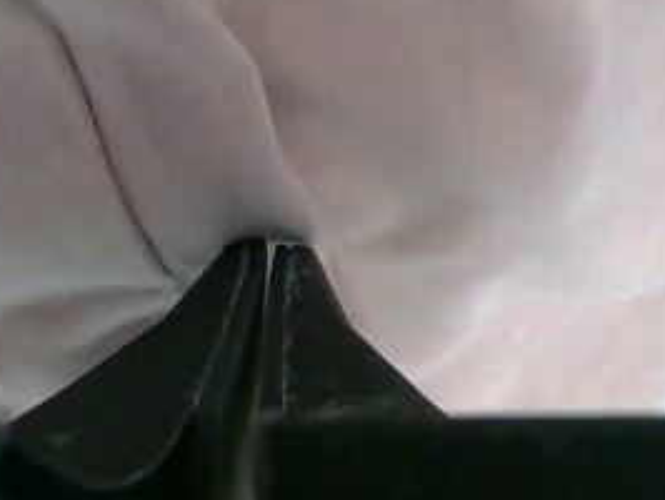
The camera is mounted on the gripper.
The surface at 423,56 is at a depth of 128 millimeters.
Comparing the surface at 276,206 with the surface at 103,21, the object at greater depth is the surface at 276,206.
Of the surface at 443,303 and the surface at 241,198, the one sitting further away is the surface at 443,303.
In this image, the depth of the surface at 208,211 is roughly 135 millimeters.
The distance between the lens and the surface at 218,168 is 129 millimeters.
The distance separating the surface at 103,21 and the surface at 208,211 is roughly 33 millimeters.
